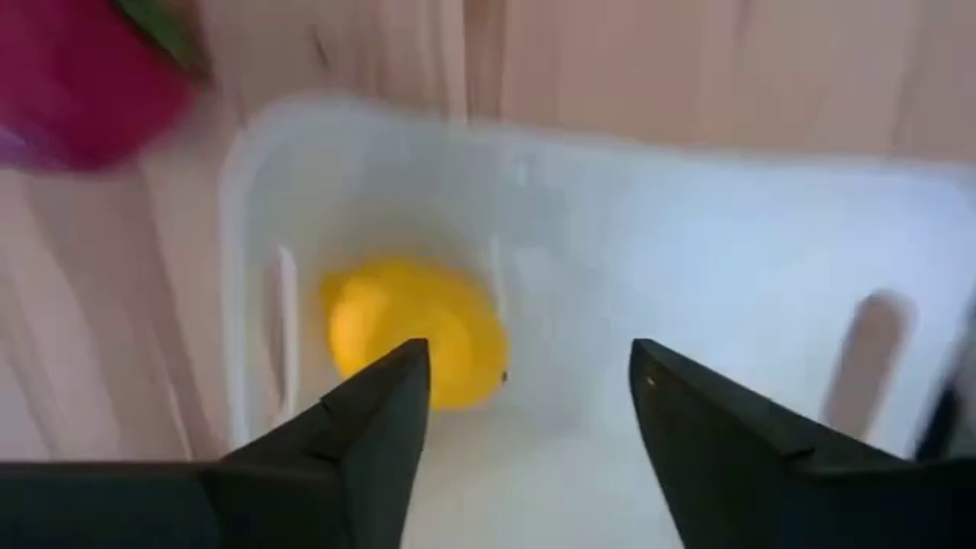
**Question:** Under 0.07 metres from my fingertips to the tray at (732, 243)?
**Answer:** No.

